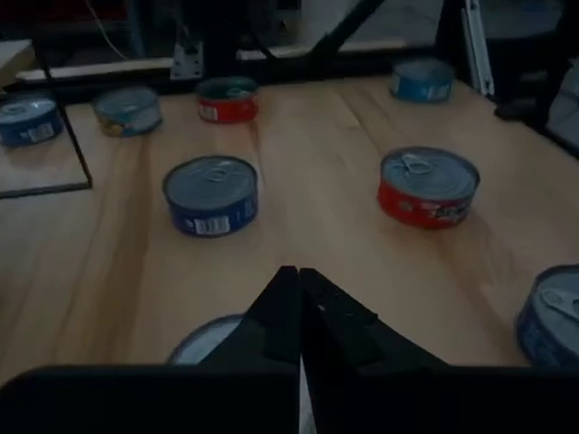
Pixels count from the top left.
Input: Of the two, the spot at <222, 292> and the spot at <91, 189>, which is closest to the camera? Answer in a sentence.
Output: Checking the spot at <222, 292> against the spot at <91, 189>, the one with less depth is the spot at <222, 292>.
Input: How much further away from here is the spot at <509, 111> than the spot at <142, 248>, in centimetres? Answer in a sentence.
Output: In this image, the spot at <509, 111> is behind the spot at <142, 248> by roughly 18 cm.
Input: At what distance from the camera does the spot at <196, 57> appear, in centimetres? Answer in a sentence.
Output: The picture puts the spot at <196, 57> at a depth of 62 cm.
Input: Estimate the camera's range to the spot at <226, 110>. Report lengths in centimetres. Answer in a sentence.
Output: The camera sees the spot at <226, 110> at a depth of 49 cm.
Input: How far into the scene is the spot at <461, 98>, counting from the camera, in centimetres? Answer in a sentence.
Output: The camera sees the spot at <461, 98> at a depth of 56 cm.
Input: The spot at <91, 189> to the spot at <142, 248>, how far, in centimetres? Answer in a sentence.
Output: Measured point to point, the spot at <91, 189> and the spot at <142, 248> are 12 cm apart.
